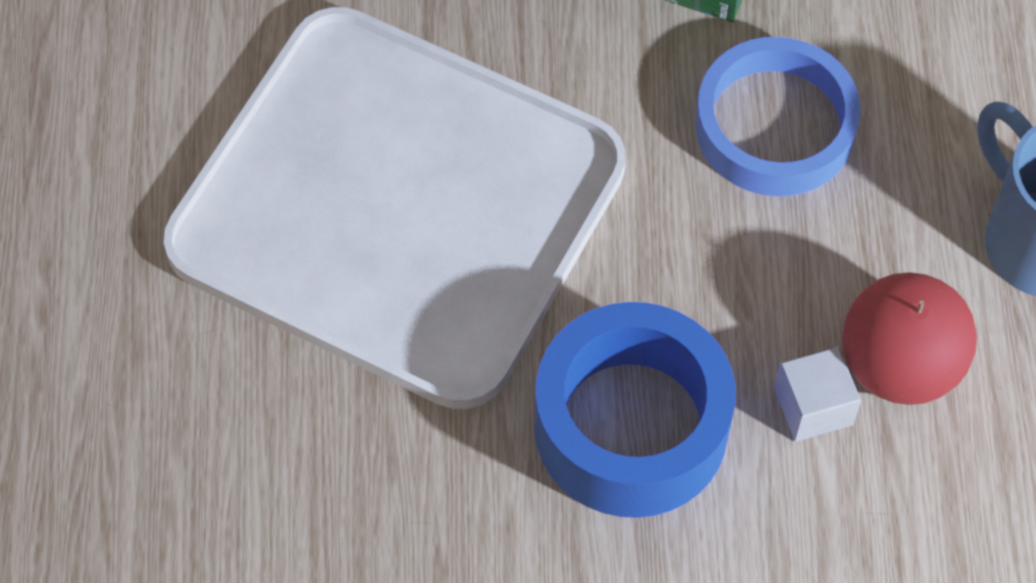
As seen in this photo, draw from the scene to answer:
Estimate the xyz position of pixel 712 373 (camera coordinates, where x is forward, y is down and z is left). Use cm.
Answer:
(130.6, 4.4, -10.4)

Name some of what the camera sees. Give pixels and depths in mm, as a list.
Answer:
- block (817, 393): 1316 mm
- tray (397, 206): 1401 mm

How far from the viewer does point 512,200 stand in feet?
4.603

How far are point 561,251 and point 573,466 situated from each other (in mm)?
154

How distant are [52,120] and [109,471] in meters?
0.226

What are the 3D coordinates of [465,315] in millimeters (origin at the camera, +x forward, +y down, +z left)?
(1370, 13, 29)

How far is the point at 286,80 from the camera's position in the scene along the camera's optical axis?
56.61 inches

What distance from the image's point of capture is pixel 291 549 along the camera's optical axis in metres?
1.310

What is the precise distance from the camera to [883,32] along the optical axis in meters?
1.461

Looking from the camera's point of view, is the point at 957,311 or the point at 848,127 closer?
the point at 957,311

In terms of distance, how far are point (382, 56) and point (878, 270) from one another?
0.316m

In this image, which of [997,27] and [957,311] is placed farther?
[997,27]

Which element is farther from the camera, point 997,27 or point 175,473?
point 997,27

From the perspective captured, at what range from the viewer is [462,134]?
56.01 inches

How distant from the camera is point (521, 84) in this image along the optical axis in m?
1.428

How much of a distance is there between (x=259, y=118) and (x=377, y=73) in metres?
0.074

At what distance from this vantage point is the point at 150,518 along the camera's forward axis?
131.7 centimetres

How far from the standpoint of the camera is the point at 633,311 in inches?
52.03
